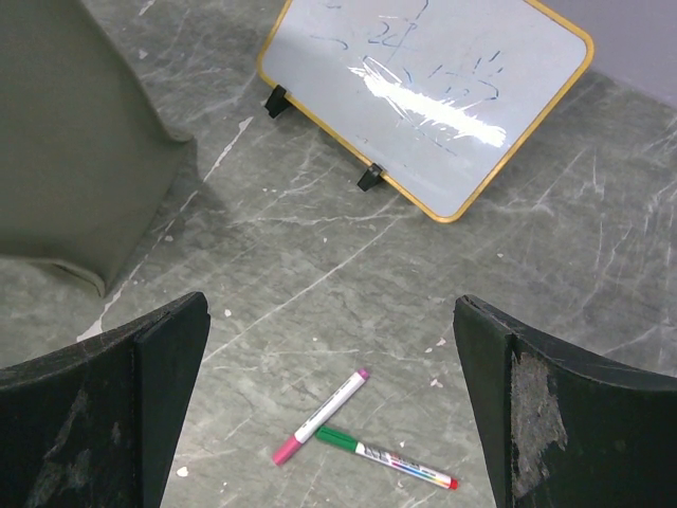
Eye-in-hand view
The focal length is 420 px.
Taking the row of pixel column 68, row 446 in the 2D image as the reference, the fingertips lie above it.
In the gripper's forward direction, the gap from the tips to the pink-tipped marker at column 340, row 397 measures 6.7 centimetres.
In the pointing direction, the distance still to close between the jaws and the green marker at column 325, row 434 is 3.6 centimetres.
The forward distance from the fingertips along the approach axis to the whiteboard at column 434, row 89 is 30.8 centimetres.
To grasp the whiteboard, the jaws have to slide right.
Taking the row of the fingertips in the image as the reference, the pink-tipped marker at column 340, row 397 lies below it.
